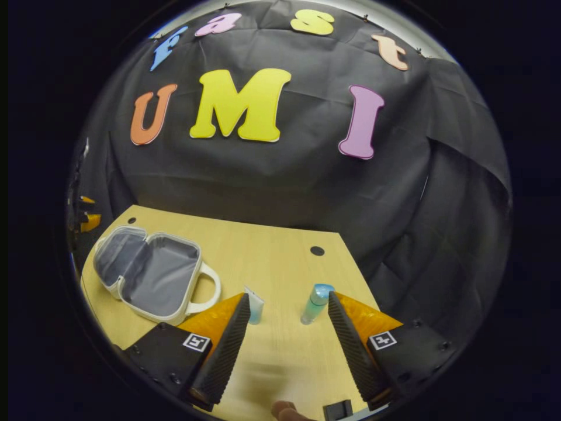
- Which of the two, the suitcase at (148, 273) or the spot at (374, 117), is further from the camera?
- The spot at (374, 117).
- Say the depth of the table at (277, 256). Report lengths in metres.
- 0.636 metres.
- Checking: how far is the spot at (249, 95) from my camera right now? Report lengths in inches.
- 22.9 inches.
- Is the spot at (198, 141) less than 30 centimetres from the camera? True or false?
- False.
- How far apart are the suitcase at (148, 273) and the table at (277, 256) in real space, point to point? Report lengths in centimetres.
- 42.3 centimetres.
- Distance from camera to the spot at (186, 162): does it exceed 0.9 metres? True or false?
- False.
